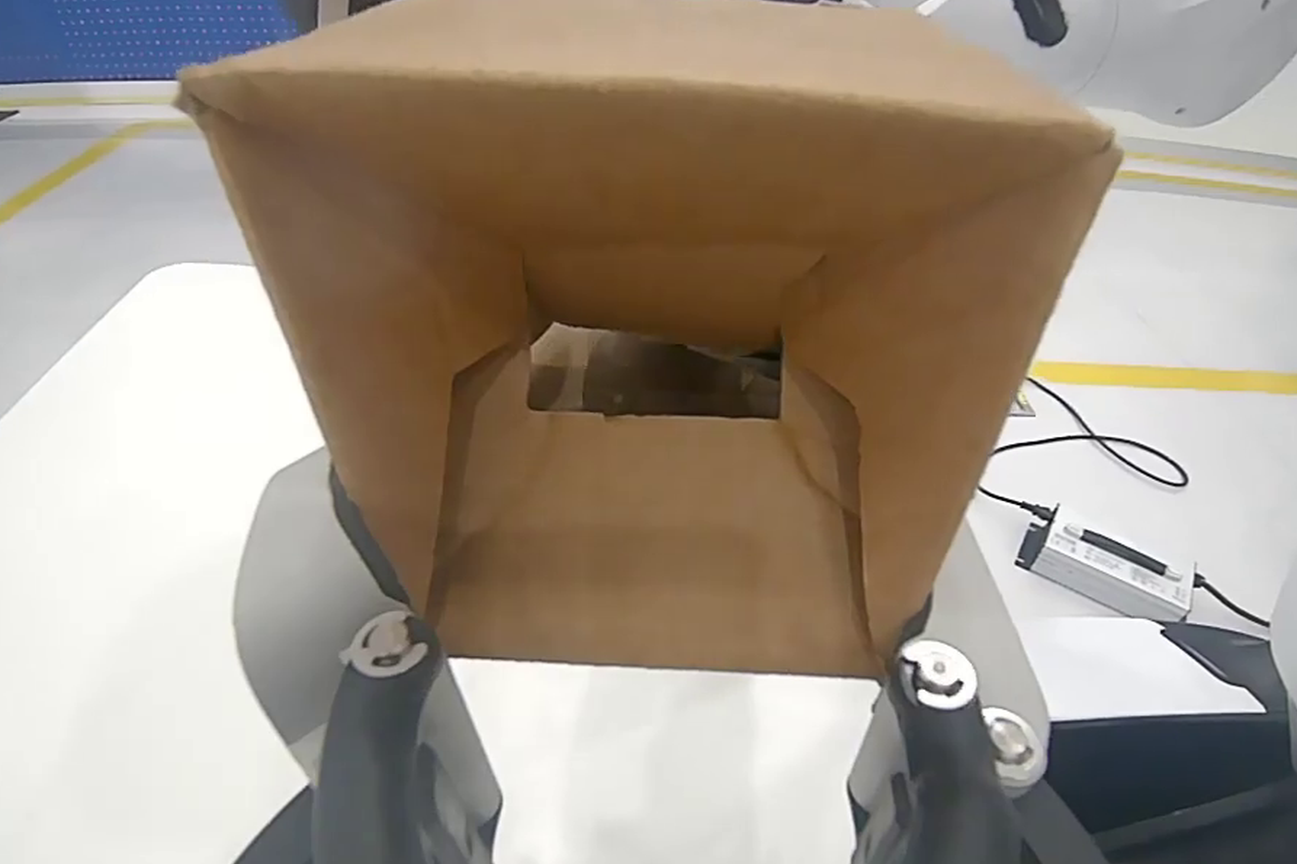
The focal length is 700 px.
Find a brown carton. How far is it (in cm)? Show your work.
Pixel: (449, 172)
Endpoints: (278, 312), (1034, 347)
Size in pixels = √((1034 - 278)² + (347 - 312)²) = 757 px
Real size ≈ 8.2 cm
Depth = focal length × real size / size in pixels = 700 × 8.2 / 757 = 7.6 cm
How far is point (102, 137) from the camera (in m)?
2.517
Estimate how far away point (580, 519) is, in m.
0.105
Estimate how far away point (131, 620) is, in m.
0.344
